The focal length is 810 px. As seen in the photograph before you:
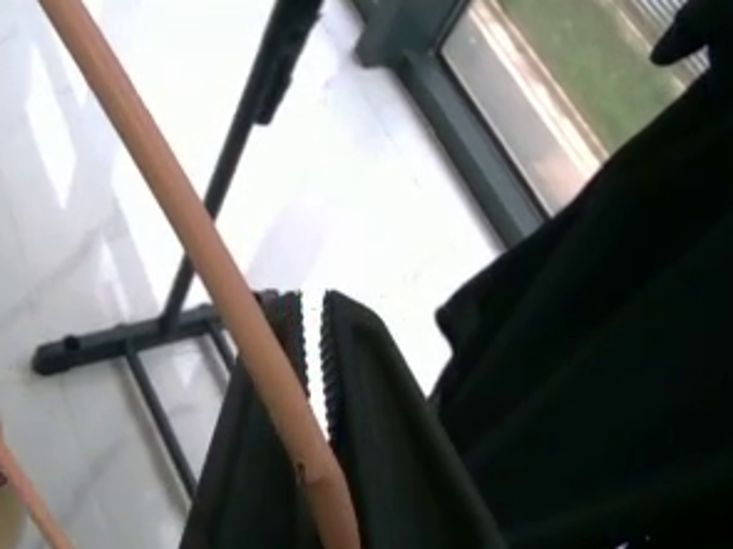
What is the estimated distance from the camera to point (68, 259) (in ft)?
4.281

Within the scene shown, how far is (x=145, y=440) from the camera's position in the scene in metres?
1.167

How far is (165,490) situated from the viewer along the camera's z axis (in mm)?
1133

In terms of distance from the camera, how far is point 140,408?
119.5 centimetres

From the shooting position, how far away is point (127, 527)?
107.7 cm

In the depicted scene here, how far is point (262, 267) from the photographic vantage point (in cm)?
147.5

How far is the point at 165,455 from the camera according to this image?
116.6 cm

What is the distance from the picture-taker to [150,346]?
4.147 ft
